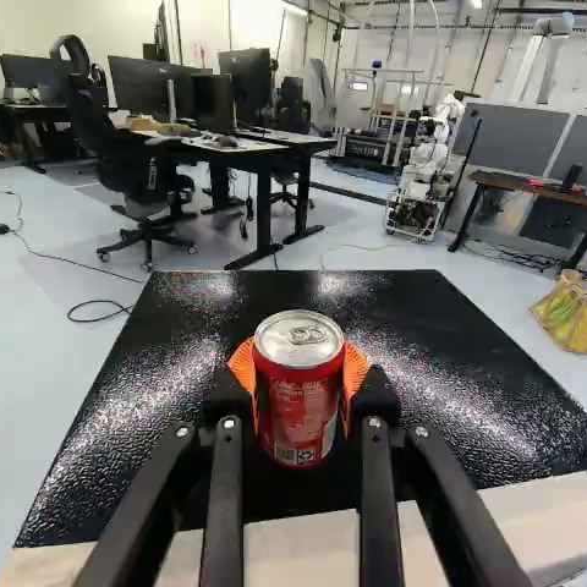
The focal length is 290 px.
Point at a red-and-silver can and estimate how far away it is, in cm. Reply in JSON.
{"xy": [297, 343], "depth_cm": 16.9}
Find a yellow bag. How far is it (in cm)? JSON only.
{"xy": [577, 311], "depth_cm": 159.9}
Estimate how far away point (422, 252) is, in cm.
263.7
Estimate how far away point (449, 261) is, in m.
2.536
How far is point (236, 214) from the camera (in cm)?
307.9
